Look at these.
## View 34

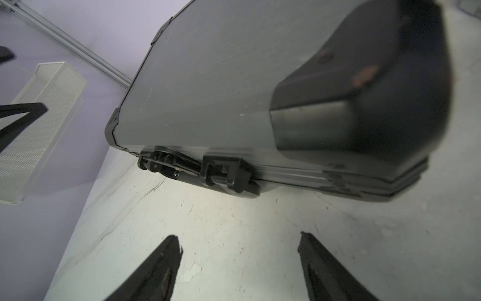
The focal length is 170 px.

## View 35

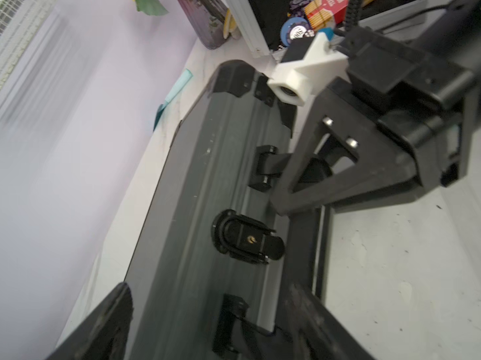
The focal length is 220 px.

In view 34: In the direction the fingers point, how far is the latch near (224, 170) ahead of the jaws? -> ~0.035 metres
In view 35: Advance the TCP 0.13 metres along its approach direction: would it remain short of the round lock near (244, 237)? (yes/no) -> no
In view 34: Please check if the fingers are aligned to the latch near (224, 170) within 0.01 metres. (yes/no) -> no
